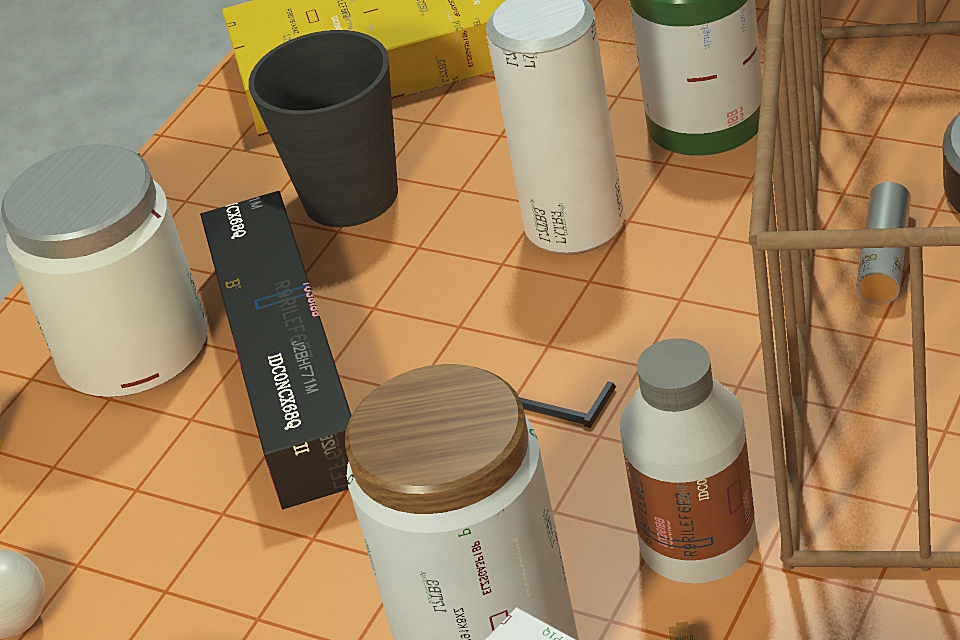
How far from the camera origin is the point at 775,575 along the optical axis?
2.917ft

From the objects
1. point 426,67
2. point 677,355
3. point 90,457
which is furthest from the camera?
point 426,67

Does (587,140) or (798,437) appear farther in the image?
(587,140)

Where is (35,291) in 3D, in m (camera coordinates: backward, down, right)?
(-1.003, -0.014, -0.216)

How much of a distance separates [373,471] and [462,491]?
0.114 ft

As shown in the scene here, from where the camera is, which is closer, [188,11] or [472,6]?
[472,6]

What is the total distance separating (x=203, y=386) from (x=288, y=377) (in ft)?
0.263

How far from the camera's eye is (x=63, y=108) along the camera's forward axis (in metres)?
2.488

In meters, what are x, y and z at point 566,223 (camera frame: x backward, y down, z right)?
(-1.052, -0.049, 0.044)

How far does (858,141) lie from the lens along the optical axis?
3.617ft

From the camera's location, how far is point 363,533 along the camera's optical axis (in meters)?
0.798

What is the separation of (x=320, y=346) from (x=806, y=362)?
23.1cm

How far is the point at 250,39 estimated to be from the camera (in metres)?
1.210

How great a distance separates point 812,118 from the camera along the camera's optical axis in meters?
1.091

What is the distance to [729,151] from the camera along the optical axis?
43.87 inches

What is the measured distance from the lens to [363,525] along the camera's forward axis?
790 millimetres

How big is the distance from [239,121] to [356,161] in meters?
0.150
